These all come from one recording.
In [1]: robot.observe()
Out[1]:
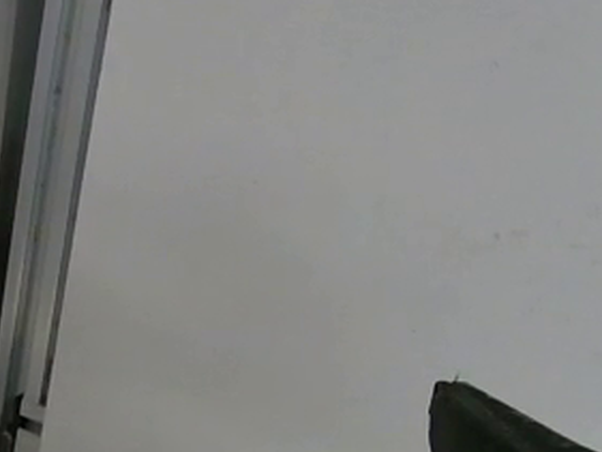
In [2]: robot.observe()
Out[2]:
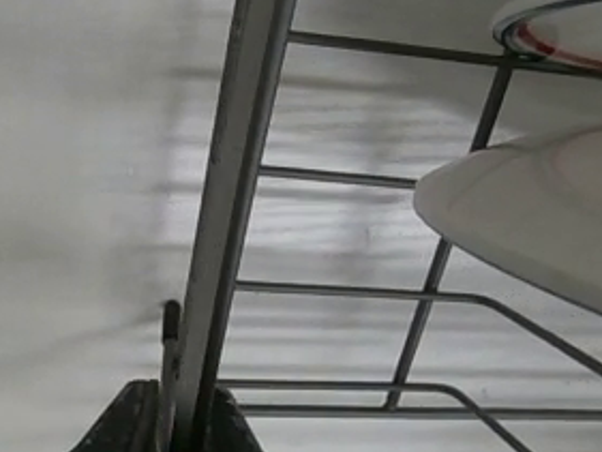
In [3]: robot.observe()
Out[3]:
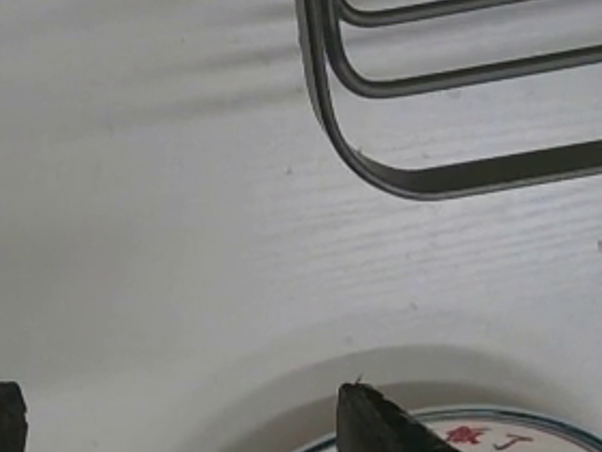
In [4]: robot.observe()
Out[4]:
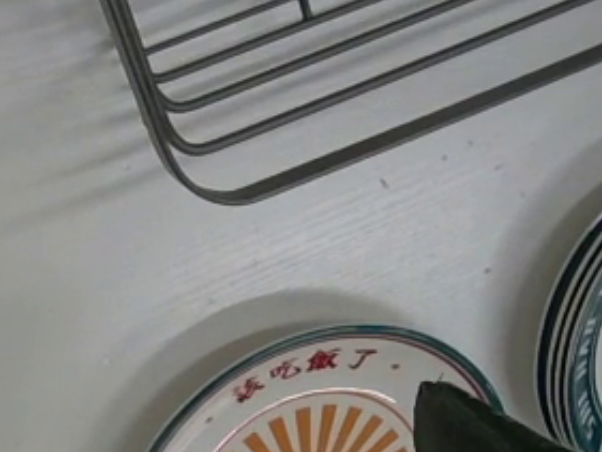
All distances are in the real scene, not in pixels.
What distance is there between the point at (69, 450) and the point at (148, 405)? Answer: 0.038 metres
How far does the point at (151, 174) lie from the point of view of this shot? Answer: 0.322 metres
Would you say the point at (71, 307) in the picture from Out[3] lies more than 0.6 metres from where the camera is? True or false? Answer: false
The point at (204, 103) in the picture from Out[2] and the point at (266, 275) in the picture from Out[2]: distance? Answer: 0.053 metres
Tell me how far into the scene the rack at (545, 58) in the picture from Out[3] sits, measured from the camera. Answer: 0.258 metres
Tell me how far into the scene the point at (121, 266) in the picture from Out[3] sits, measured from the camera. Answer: 0.263 metres
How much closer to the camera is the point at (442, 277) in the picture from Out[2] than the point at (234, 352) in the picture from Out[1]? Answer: 0.161 metres
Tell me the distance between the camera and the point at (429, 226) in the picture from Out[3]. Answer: 0.276 metres
